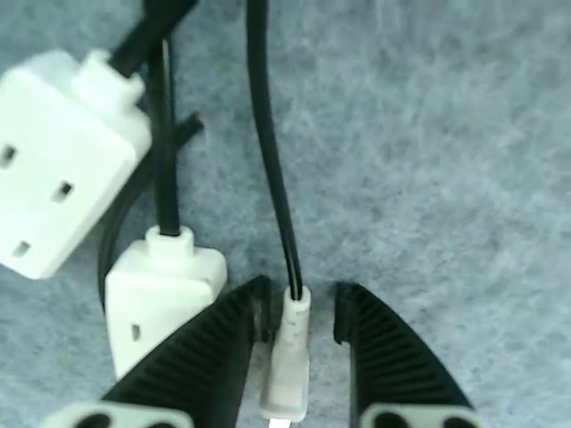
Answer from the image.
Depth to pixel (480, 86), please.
0.083 m.
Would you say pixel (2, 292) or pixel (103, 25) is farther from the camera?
Pixel (2, 292).
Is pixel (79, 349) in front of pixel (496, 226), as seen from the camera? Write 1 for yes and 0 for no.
0
